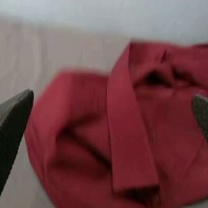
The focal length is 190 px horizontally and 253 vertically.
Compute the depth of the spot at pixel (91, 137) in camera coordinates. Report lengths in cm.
25 cm
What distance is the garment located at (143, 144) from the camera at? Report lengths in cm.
24 cm
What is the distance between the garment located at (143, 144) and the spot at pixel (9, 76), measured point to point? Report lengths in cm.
29 cm
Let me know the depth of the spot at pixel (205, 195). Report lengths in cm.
25 cm
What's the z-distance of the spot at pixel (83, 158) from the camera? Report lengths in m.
0.25 m
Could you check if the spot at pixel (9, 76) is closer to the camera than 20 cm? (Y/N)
N
